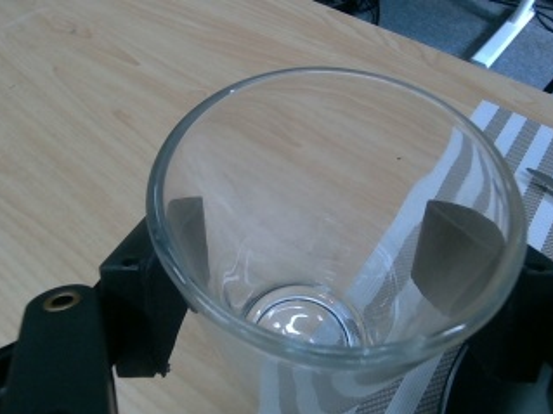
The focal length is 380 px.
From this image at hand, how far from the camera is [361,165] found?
11.2 centimetres

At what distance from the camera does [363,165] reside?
112 millimetres

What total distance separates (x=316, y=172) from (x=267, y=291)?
0.069 meters

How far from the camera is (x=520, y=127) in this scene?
30.2 centimetres

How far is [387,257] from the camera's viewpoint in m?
0.129

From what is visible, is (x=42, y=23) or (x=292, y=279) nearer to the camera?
(x=292, y=279)

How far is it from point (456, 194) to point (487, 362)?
0.037 m

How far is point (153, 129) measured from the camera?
0.295m

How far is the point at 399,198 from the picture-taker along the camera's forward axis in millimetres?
109

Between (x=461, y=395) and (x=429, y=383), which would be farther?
(x=429, y=383)

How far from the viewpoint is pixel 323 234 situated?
0.482 ft

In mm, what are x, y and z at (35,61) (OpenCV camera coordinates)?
(-223, -135, 344)

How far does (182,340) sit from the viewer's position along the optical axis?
202 millimetres

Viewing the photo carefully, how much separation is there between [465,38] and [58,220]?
1.647 metres

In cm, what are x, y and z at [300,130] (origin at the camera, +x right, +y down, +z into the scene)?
(0.7, -2.1, 10.5)

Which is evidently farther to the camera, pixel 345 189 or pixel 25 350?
pixel 345 189

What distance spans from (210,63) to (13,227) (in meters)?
0.211
